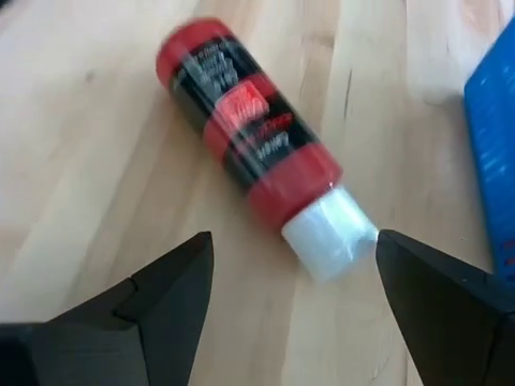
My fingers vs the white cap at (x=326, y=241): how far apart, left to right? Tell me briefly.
Probably 0.6 centimeters to the right.

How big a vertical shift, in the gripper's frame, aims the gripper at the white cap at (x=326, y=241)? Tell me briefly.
Estimate: 0.4 centimeters up.

